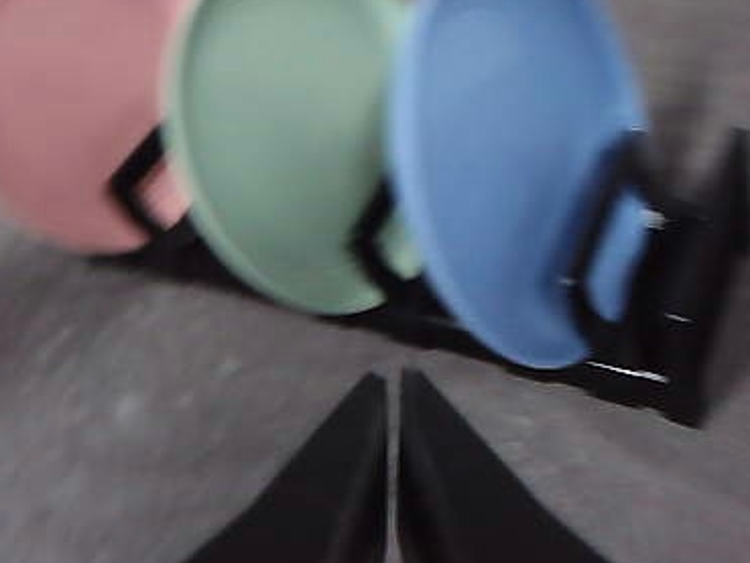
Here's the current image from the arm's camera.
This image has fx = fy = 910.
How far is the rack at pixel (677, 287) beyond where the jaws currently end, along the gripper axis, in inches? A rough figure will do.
about 9 inches
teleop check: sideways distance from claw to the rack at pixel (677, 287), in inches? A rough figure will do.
5 inches to the right
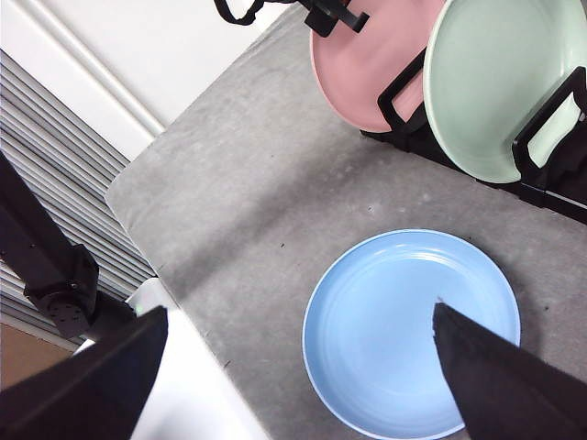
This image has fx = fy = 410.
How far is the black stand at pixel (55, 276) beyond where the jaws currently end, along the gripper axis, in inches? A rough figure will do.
about 12 inches
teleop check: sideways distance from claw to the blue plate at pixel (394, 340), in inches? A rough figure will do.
3 inches to the right
